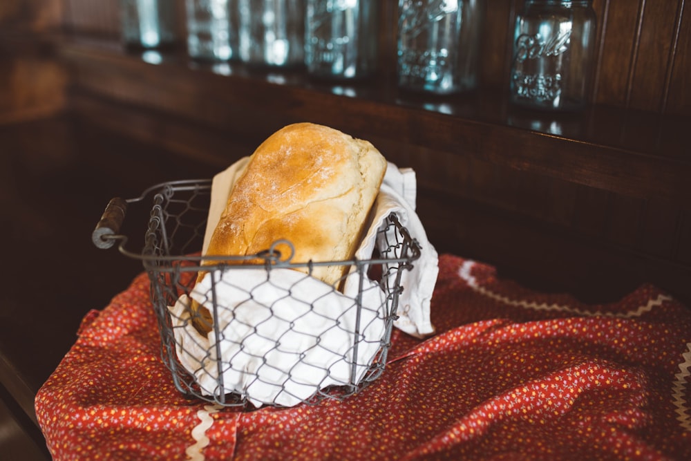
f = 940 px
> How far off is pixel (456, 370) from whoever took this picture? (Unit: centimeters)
92.9
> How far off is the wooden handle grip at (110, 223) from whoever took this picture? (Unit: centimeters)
83.3
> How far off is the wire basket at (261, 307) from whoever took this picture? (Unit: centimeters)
82.5
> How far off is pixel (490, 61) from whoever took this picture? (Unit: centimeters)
119.3
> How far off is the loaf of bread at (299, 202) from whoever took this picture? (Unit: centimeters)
88.5
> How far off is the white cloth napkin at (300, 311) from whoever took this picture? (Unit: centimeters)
82.7
